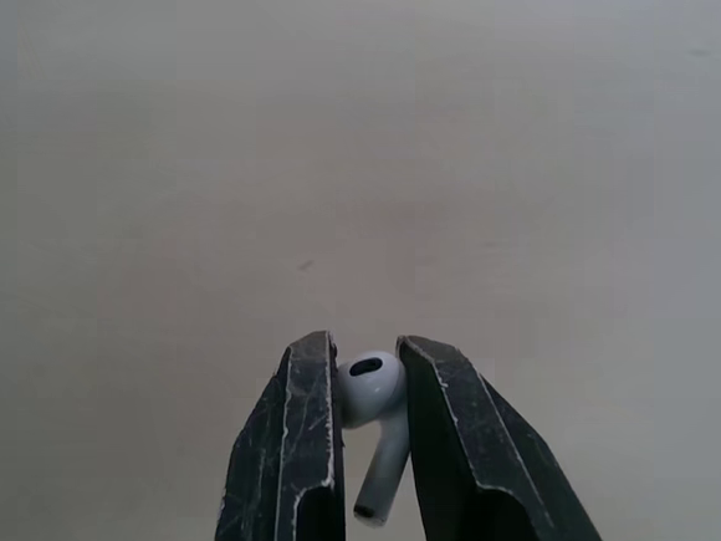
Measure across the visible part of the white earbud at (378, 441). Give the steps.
Real size ≈ 2.9 cm
Edge pixels: (369, 353), (386, 517)
Apparent size = √((386 − 369)² + (517 − 353)²) = 165 px
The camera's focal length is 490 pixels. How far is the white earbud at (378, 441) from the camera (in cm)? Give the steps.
Depth = focal length × real size / apparent size = 490 × 2.9 / 165 = 8.6 cm
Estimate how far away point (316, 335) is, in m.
0.09
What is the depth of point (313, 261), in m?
0.14
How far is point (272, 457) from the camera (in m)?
0.06
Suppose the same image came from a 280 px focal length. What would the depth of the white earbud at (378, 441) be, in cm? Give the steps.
Depth = focal length × real size / apparent size = 280 × 2.9 / 165 = 4.9 cm
